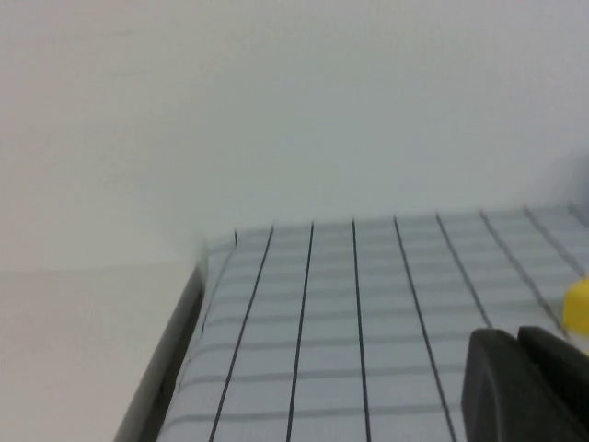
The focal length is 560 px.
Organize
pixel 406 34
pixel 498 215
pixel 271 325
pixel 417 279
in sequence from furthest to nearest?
1. pixel 498 215
2. pixel 406 34
3. pixel 417 279
4. pixel 271 325

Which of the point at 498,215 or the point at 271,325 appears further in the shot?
the point at 498,215

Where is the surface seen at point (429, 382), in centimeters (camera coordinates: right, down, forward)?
(8.7, 10.3, 37.1)

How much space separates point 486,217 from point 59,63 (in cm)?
48.6

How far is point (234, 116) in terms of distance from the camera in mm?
604

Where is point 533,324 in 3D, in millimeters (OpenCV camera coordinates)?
(176, 74, 420)

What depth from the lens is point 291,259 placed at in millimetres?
581

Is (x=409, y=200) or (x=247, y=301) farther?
(x=409, y=200)

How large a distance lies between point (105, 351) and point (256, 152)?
0.258 m

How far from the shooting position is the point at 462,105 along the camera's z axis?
59.4 cm

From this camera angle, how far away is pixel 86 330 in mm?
550

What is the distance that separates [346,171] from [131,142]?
0.785 feet

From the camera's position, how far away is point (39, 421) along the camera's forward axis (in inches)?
16.76

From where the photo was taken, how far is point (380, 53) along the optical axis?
1.890 ft

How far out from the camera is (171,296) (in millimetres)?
596

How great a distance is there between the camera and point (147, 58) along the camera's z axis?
1.909 ft

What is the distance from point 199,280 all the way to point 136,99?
215mm

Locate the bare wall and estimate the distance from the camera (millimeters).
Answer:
[277,110], 601 millimeters
